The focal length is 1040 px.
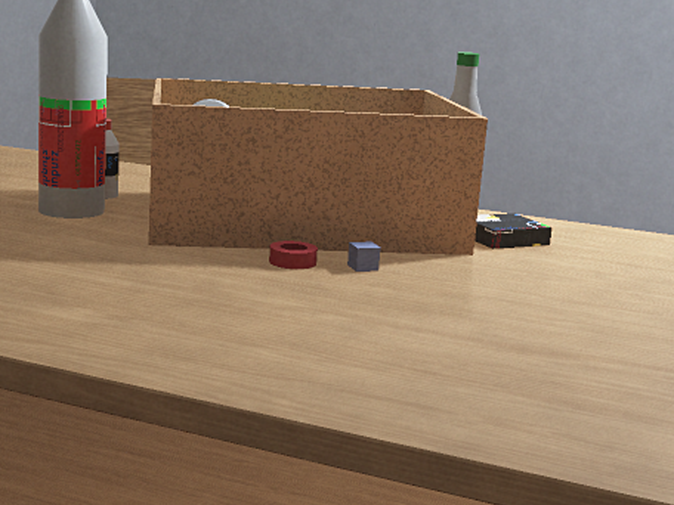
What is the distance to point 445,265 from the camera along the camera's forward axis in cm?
124.6

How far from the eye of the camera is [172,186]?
1221 mm

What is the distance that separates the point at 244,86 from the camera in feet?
4.90

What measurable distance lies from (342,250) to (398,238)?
0.07m

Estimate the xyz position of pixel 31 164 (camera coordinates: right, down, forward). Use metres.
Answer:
(-0.499, -0.144, 1.667)

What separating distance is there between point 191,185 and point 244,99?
1.022 feet

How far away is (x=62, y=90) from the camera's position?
1292mm

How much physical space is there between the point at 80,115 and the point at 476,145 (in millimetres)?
499

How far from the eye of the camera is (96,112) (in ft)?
4.33

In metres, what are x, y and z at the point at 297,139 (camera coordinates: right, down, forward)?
(-0.046, -0.134, 1.229)

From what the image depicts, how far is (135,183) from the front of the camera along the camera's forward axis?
157.6 cm

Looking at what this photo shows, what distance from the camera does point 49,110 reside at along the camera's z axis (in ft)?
4.28

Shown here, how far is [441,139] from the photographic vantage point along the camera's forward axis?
1255mm

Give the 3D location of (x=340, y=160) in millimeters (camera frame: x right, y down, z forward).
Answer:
(4, -111, 1243)

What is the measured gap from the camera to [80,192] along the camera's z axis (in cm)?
133.1

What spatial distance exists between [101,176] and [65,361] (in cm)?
53.5

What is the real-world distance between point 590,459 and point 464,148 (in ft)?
1.88
